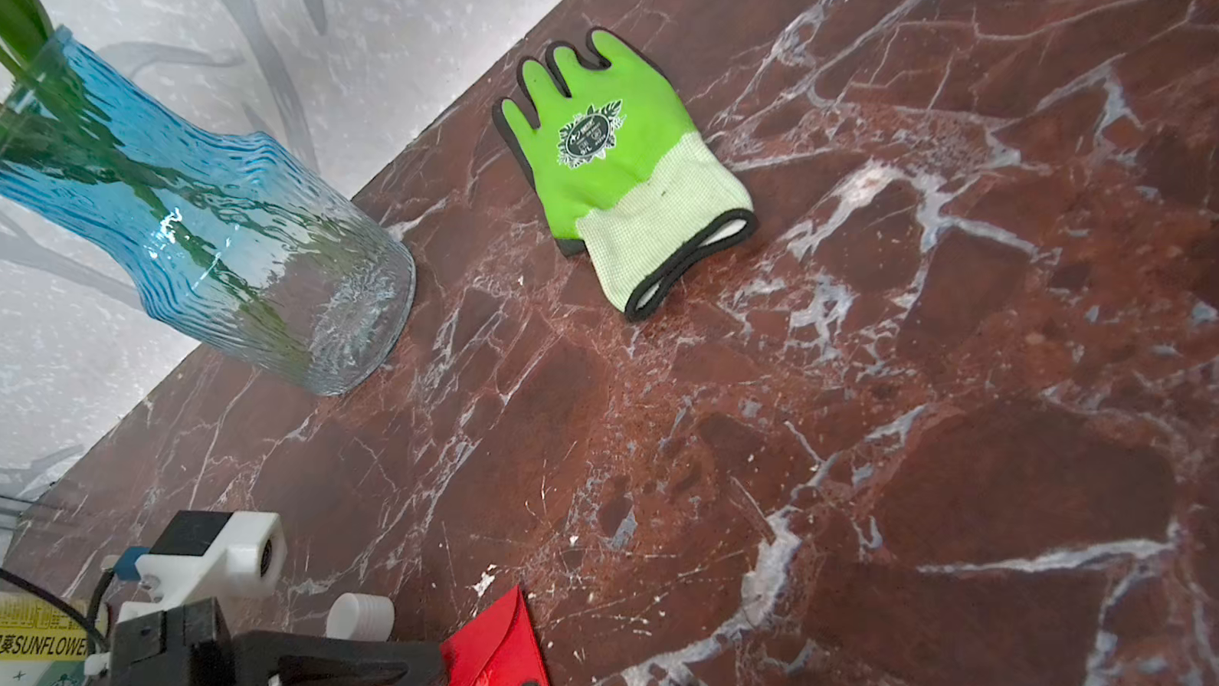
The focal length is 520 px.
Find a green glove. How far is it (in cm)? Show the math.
Position in the image: (644, 202)
Edge pixels: (546, 216), (688, 115)
Apparent size = sqrt((688 - 546)^2 + (216 - 115)^2) = 174 px
Actual size: about 9.1 cm
Distance from the camera = focal length * actual size / apparent size = 520 * 9.1 / 174 = 27.2 cm
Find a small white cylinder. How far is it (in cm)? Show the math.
Position in the image: (363, 614)
Edge pixels: (327, 613), (393, 619)
Apparent size = sqrt((393 - 327)^2 + (619 - 613)^2) = 66 px
Actual size: about 3.1 cm
Distance from the camera = focal length * actual size / apparent size = 520 * 3.1 / 66 = 24.4 cm
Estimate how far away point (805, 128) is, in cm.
25.0
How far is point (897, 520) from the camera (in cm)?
17.1
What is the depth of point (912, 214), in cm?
20.7
